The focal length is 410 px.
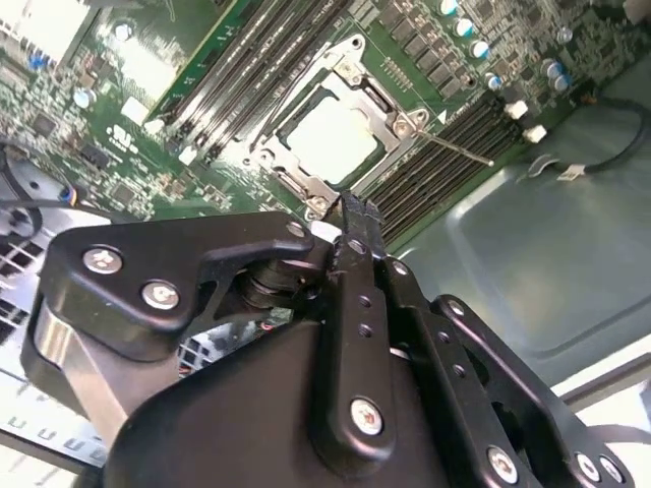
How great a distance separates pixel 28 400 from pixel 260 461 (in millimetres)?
269

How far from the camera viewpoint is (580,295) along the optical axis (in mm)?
171

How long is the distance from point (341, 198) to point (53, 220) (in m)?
0.242

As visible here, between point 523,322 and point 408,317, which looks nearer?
point 408,317

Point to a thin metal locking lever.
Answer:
(460, 153)

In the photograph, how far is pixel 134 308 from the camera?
65 millimetres

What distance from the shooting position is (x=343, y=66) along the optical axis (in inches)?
8.57

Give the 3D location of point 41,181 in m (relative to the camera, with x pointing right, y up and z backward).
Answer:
(-0.189, 0.041, -0.268)

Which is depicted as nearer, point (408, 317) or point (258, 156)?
point (408, 317)

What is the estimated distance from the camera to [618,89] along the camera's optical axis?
218mm

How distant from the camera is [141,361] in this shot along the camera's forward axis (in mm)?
68

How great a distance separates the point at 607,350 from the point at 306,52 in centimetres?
19.5

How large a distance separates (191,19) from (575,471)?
0.239 metres

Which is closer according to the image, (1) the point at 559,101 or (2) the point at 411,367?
(2) the point at 411,367

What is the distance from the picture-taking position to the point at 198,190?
26.3 centimetres

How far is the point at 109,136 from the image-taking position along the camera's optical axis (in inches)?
9.54

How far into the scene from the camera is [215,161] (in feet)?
0.826

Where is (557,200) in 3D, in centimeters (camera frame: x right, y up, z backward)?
(12.4, 2.2, -21.3)
